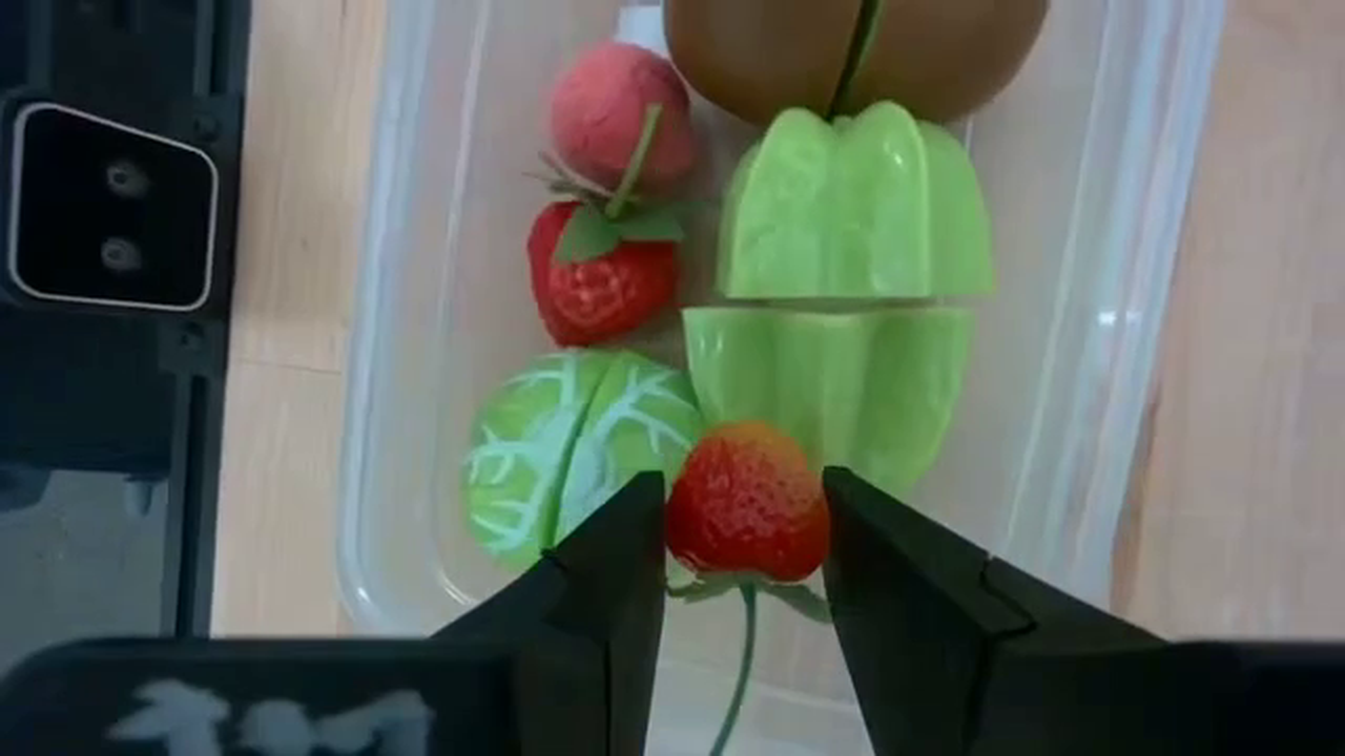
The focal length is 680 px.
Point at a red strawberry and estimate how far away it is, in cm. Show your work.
Location: (604, 292)
Edge pixels: (532, 274), (677, 274)
Size in the image = 677 − 532 = 145 px
Physical size ≈ 2.9 cm
Distance from the camera = focal length × physical size / size in the image = 680 × 2.9 / 145 = 13.6 cm
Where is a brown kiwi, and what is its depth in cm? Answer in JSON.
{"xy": [759, 51], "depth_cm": 10.8}
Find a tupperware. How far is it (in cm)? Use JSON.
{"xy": [1085, 137], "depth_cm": 13.8}
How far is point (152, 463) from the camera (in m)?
0.204
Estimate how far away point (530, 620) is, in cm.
6.1
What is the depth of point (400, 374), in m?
0.180
